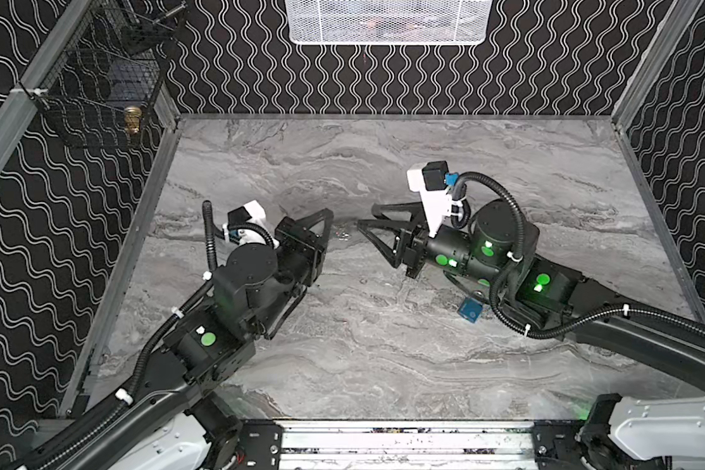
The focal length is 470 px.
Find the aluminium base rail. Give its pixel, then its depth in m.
(273, 451), 0.754 m
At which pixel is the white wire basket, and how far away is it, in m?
(385, 4), 0.615 m
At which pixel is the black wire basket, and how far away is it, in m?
(100, 86), 0.943 m
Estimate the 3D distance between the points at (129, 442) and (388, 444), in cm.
43.5
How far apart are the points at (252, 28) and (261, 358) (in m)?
0.699
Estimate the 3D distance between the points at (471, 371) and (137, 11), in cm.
98.7
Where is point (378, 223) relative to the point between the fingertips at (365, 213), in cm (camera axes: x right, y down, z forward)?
1.8, 0.8, -4.1
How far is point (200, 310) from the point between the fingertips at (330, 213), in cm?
23.1
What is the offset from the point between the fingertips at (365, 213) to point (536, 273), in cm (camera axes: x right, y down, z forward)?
21.1, 6.5, -8.8
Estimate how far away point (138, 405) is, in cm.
47.9
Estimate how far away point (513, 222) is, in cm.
48.3
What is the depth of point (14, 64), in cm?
72.1
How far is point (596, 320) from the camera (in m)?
0.505
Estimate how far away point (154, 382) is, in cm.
49.7
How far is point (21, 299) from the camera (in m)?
0.747
